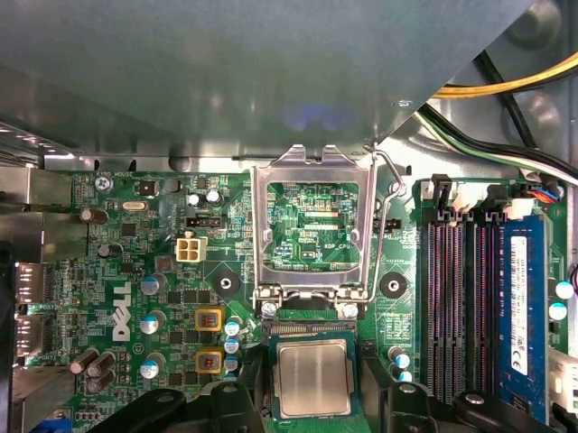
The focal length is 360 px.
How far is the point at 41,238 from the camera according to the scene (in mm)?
131

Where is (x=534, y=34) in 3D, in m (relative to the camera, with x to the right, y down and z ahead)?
(0.123, -0.093, 0.177)

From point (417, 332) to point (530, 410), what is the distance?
48 mm

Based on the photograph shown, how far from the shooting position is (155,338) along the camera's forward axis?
0.16 meters

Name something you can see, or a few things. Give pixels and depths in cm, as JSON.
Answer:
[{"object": "load plate", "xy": [263, 225], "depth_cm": 15.3}, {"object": "cpu", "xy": [311, 383], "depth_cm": 15.1}]

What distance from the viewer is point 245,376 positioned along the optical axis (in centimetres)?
12.5

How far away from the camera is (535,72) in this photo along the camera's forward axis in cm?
17.6

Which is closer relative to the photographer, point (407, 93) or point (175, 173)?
point (407, 93)

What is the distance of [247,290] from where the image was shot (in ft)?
0.52

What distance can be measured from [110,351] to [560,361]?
0.19 metres

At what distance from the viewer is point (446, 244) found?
0.16 meters

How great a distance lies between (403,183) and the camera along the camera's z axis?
0.533 ft

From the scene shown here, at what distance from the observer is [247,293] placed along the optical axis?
16.0 centimetres

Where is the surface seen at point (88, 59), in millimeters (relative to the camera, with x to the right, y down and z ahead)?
(-41, -33, 72)

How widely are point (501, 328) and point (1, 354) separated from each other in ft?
0.60

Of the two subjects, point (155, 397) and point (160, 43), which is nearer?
point (160, 43)

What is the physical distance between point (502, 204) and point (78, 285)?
0.613 feet

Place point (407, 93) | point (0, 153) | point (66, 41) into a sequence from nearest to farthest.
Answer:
point (66, 41) < point (407, 93) < point (0, 153)
